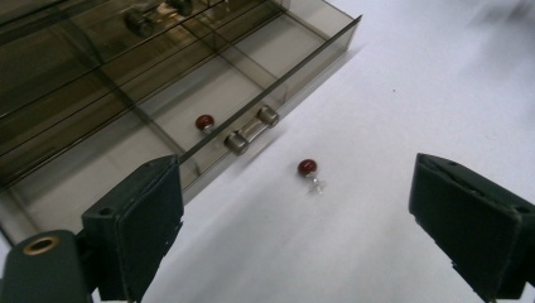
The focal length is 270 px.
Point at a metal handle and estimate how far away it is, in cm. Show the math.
Pixel: (240, 138)
Endpoints: (229, 149), (274, 110)
Apparent size = √((274 − 229)² + (149 − 110)²) = 60 px
Actual size ≈ 3.4 cm
Distance = focal length × actual size / apparent size = 270 × 3.4 / 60 = 15.3 cm
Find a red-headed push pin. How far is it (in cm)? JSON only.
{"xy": [307, 167], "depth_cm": 15.1}
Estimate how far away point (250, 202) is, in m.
0.149
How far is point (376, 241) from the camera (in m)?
0.143
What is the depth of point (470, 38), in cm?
23.5
